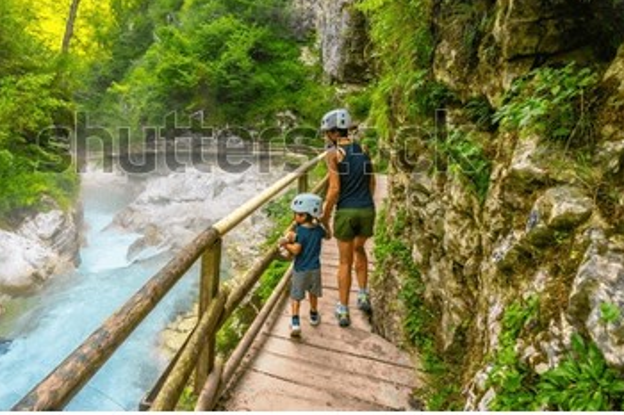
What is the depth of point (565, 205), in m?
1.795
